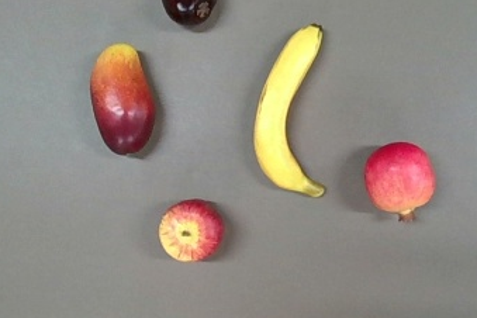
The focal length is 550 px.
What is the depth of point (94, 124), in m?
0.648
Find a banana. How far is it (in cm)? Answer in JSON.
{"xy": [279, 163], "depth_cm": 61.2}
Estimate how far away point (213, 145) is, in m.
0.646
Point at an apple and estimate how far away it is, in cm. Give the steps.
Position in the image: (192, 227)
Opposite edges: (159, 230), (223, 230)
Apparent size = 223 - 159 = 64 px
True size ~ 6.9 cm
Distance from the camera = focal length * true size / apparent size = 550 * 6.9 / 64 = 59.3 cm
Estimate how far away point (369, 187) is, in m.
0.593
